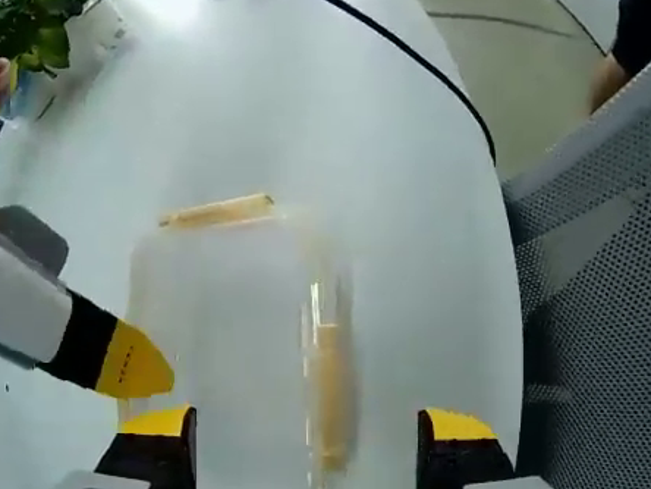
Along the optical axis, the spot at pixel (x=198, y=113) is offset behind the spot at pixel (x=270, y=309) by 2.9 inches.
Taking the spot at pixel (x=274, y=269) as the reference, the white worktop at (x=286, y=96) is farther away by 1.9 inches.
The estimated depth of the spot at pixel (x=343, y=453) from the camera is 6.5 inches.
